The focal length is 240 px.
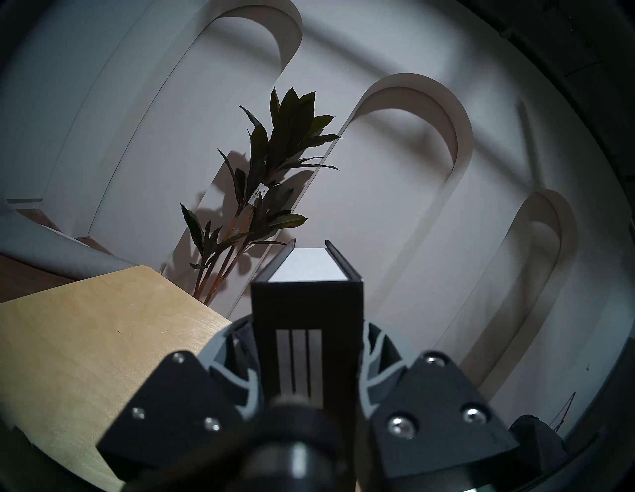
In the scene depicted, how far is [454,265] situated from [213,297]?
5.101ft

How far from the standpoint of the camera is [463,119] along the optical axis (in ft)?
4.744

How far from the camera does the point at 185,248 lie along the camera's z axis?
1.458 meters

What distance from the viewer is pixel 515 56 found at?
133.9 centimetres

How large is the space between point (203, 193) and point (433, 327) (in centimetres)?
178.8

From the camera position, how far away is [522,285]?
67.03 inches

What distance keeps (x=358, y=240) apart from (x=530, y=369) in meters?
1.780

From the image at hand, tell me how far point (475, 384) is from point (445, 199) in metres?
1.582

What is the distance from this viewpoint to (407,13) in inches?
51.66

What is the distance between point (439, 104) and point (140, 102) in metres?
2.074

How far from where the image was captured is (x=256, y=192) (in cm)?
125.6

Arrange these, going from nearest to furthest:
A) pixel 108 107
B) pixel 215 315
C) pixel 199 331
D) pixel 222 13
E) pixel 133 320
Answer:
1. pixel 133 320
2. pixel 199 331
3. pixel 215 315
4. pixel 108 107
5. pixel 222 13

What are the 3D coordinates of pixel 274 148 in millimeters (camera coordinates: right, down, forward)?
(-182, -470, 1163)

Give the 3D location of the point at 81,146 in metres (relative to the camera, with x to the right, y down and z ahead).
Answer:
(-1.604, -0.681, 1.363)

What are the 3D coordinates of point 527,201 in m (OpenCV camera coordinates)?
(1.688, -0.333, 1.639)

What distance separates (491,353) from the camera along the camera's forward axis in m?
1.753

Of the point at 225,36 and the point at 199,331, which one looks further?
the point at 225,36

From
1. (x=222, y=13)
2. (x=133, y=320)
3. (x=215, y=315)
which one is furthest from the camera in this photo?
(x=222, y=13)

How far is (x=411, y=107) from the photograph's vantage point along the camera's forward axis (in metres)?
1.569

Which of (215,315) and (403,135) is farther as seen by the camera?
(403,135)

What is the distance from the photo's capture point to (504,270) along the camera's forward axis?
169.1 cm

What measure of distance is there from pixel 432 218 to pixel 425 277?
0.388 m

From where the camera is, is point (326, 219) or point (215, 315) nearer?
point (215, 315)
